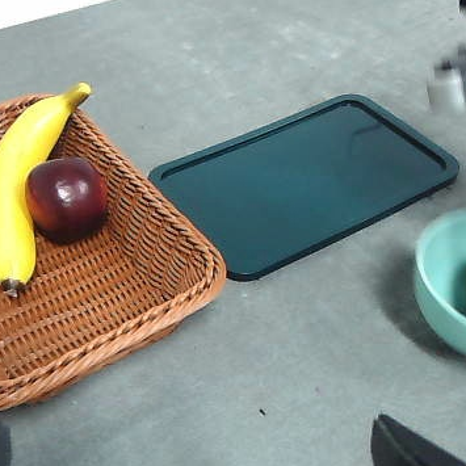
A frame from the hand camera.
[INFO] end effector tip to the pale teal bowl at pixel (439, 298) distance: 32.5 cm
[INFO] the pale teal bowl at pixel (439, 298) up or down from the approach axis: down
